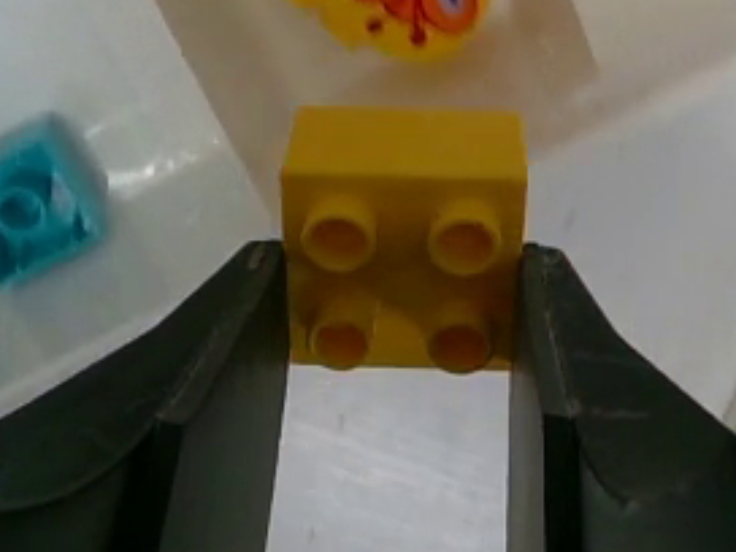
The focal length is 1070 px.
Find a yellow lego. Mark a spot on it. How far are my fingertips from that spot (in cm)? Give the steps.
Where the fingertips would meet: pixel (376, 272), depth ~ 14.9 cm
Yellow lego: pixel (404, 204), depth ~ 13.5 cm
Ahead = object depth - fingertip depth = 13.5 - 14.9 = -1.4 cm
Right of the fingertips ~ 0.4 cm
Down from the fingertips ~ -1.0 cm
Total distance = sqrt(ahead**2 + right**2 + down**2) = sqrt((-1.4)**2 + 0.4**2 + (-1.0)**2) = 1.8 cm
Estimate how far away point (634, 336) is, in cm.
35.8
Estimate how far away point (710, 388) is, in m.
0.373
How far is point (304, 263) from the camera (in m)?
0.140
